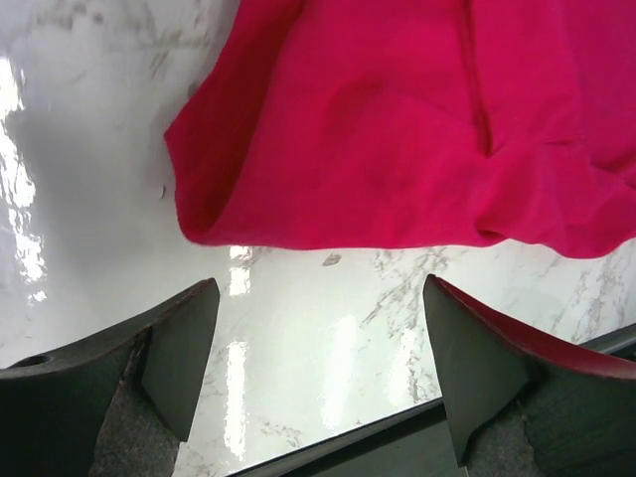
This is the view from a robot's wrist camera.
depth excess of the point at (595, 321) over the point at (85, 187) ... 27.7 centimetres
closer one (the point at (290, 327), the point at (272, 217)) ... the point at (272, 217)
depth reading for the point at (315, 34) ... 14.9 centimetres
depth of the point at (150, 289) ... 16.9 centimetres
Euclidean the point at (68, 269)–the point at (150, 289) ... 3.2 centimetres
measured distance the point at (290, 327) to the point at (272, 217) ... 7.4 centimetres
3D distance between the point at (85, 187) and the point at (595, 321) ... 48.6 centimetres
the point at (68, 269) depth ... 14.9 centimetres
